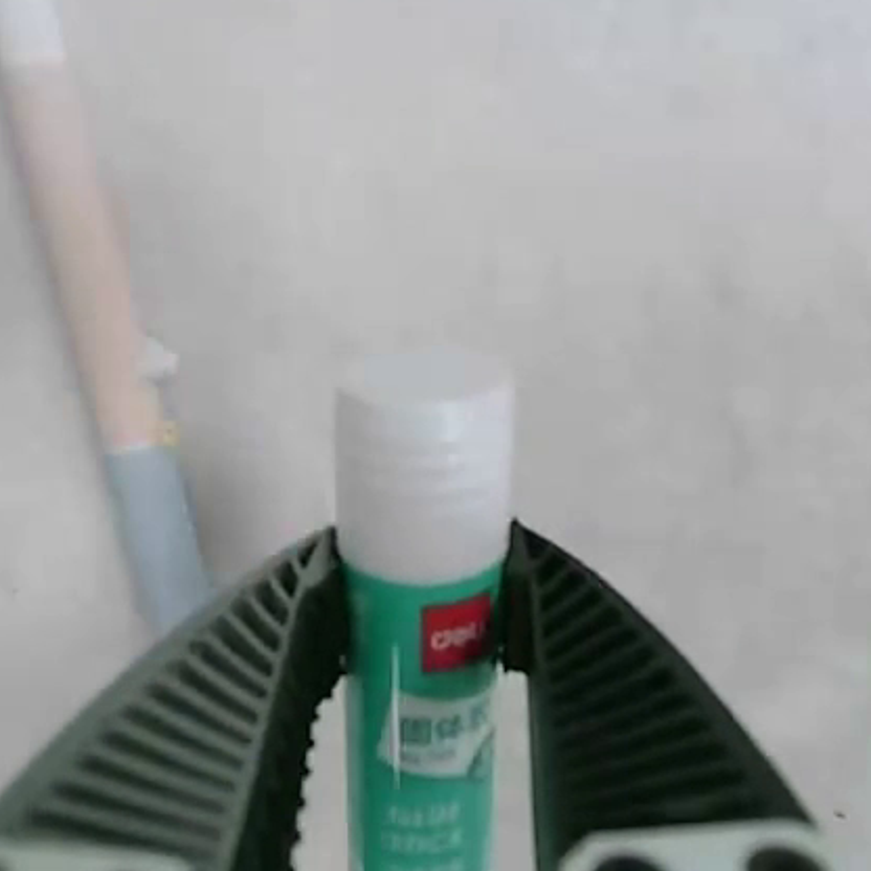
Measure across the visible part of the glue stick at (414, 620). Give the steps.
Actual size: about 1.8 cm
Opposite edges: (352, 620), (493, 620)
Size in pixels = 493 - 352 = 141 px
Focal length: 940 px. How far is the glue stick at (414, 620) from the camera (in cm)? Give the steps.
Distance = focal length * actual size / size in pixels = 940 * 1.8 / 141 = 12.0 cm
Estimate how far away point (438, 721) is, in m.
0.122
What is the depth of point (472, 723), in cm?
12.4
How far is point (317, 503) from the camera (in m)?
0.205
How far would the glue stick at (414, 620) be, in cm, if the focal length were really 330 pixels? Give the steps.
Distance = focal length * actual size / size in pixels = 330 * 1.8 / 141 = 4.2 cm
